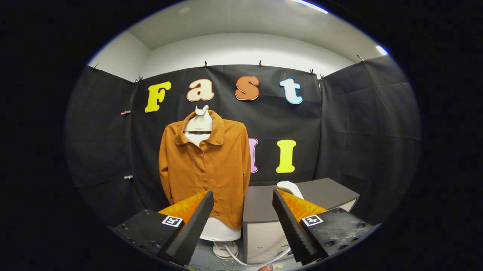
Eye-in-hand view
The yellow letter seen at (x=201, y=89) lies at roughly 87.7 centimetres from the camera.
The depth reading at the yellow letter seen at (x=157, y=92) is 83.0 centimetres.
